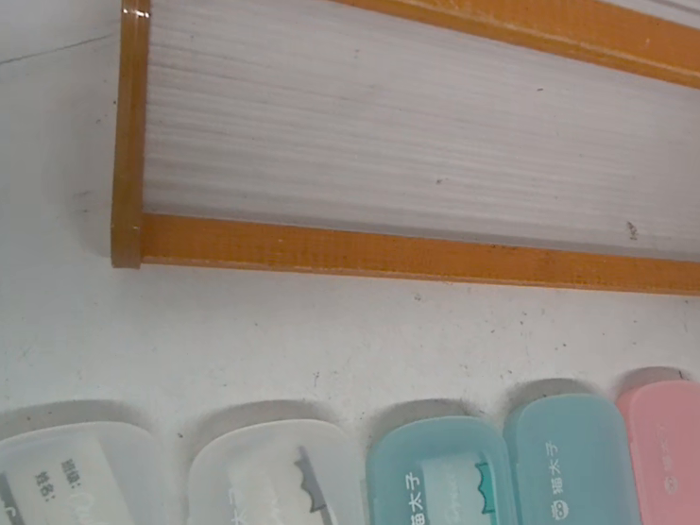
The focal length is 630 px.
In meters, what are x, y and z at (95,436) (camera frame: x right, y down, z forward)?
(-0.105, 0.070, 0.281)

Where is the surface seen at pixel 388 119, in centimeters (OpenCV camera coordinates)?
(2.5, -7.5, 36.3)

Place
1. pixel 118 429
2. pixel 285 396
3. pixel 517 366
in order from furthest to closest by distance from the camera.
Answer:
pixel 517 366 → pixel 285 396 → pixel 118 429

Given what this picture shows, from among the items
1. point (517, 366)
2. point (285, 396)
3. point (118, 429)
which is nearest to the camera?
point (118, 429)

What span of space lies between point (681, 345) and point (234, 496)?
299mm

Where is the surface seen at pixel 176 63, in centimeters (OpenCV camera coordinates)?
(-8.3, -9.1, 33.2)

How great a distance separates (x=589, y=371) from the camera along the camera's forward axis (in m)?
0.372

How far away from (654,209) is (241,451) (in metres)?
0.302

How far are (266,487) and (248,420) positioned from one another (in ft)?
0.098

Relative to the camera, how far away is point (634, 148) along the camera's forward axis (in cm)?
41.7

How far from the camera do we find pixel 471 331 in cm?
35.3

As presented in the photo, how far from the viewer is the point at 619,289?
0.368m

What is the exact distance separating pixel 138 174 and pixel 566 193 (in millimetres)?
250

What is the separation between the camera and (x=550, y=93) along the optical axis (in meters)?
0.405

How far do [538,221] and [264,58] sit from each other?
0.180 metres

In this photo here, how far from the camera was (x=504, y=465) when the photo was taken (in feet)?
1.072

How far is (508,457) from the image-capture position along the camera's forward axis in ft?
1.086

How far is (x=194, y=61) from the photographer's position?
0.335m

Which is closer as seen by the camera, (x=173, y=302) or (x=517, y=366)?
(x=173, y=302)

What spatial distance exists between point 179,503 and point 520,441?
0.173 metres

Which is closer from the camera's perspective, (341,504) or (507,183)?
(341,504)

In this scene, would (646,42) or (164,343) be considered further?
(164,343)

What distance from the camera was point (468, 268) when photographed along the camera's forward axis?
33.8 cm
